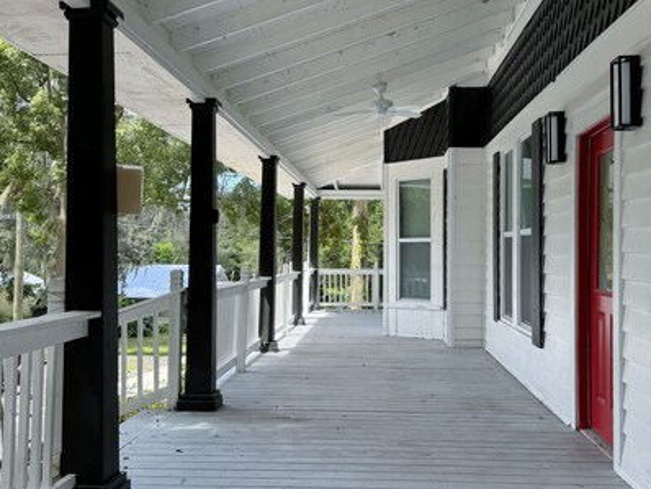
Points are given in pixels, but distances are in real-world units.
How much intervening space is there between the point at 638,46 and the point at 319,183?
10067mm

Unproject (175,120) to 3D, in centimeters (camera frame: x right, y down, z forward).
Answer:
(-119, -99, 542)

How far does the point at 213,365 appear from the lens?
5.12 m

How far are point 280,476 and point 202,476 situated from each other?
41 centimetres

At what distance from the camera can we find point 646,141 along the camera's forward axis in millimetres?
3138

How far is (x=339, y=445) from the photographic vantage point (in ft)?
13.4

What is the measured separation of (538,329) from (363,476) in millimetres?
2246

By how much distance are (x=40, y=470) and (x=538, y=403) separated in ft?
11.7

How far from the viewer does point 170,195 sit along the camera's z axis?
17.3 meters

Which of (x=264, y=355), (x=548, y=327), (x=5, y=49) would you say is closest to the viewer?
(x=548, y=327)

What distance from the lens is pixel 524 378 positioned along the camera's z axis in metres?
5.70

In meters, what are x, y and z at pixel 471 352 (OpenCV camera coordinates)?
(1.65, 1.21, 7.47)

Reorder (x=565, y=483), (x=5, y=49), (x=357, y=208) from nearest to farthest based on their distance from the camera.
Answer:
(x=565, y=483)
(x=5, y=49)
(x=357, y=208)

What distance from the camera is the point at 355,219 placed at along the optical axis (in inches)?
716

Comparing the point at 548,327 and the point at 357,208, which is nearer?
the point at 548,327

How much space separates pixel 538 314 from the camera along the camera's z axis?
5.15 meters

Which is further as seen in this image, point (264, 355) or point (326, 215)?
point (326, 215)

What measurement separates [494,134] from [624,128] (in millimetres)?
3960

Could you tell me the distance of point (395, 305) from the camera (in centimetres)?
904

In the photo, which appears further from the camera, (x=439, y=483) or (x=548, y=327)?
(x=548, y=327)

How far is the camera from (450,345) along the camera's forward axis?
7838mm

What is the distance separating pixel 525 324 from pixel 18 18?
4.49m

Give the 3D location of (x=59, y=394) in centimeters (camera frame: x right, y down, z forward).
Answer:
(-121, 69, 314)
